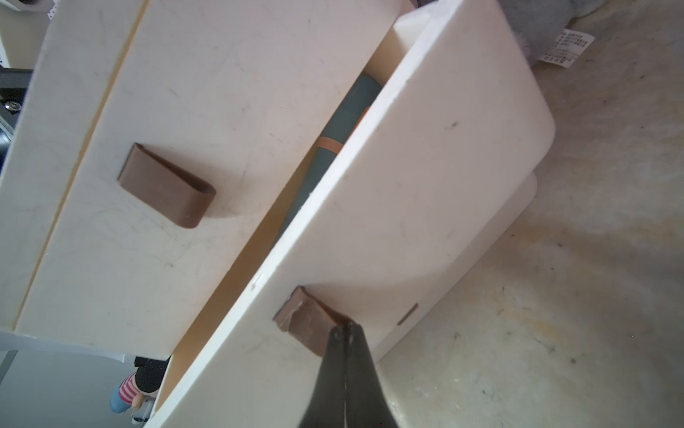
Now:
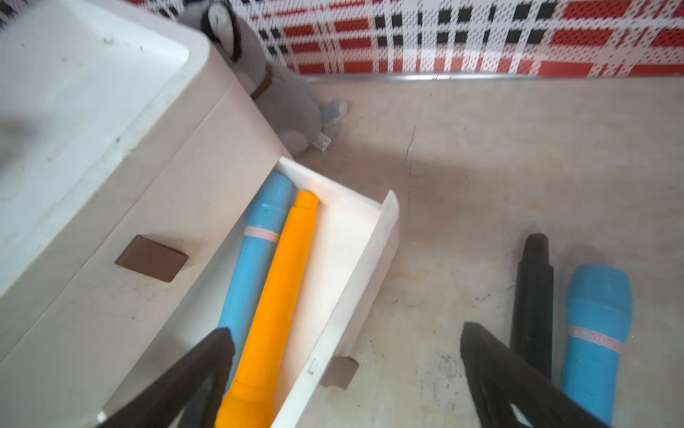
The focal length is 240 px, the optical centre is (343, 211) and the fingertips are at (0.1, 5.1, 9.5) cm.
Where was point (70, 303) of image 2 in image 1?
[80, 222]
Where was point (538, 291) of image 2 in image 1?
out of view
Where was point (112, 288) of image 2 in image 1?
[129, 217]
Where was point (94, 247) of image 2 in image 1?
[79, 149]
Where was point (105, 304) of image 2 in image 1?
[126, 236]
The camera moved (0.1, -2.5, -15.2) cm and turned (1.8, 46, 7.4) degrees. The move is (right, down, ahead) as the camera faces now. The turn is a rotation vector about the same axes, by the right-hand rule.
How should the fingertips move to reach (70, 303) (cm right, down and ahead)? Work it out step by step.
In image 1: (80, 222)
Lens distortion: small
With the camera's turn undone = (80, 222) rotated by (-1.8, -46, -7.4) degrees = (4144, -402)
Parallax in x = 4144 − 70 = 4074 px
Pixels from centre = 4144 − 343 = 3801 px
Depth = (focal length × move right − pixels from centre × move ahead) ÷ parallax = (240 × 0.1 − 3801 × (-15.2)) ÷ 4074 = (24 − (-57775.2)) ÷ 4074 = 57799.2 ÷ 4074 = 14.2 cm
Right of the camera ≈ -16.3 cm
Down from the camera ≈ 5.1 cm
Offset = (right, down, depth) − fingertips = (-16.3, 5.1, 14.2) − (0.1, 5.1, 9.5) = (-16.4, 0.0, 4.7) cm
Between the fingers? no
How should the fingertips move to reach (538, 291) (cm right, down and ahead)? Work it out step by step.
In image 1: out of view, so can't triangulate
Depth by eye ≈ 25.0 cm
Right of the camera ≈ 20.4 cm
Down from the camera ≈ 7.8 cm
Offset = (right, down, depth) − fingertips = (20.4, 7.8, 25.0) − (0.1, 5.1, 9.5) = (20.3, 2.7, 15.5) cm
Between the fingers? no
